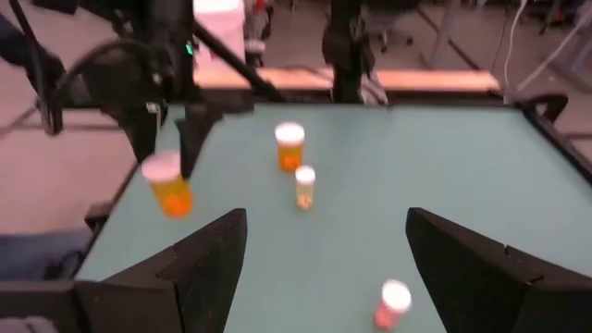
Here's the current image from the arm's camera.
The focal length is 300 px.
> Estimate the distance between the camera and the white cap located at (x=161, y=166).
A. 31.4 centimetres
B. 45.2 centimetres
A
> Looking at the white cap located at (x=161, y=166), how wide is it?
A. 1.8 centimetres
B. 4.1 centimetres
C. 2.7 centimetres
B
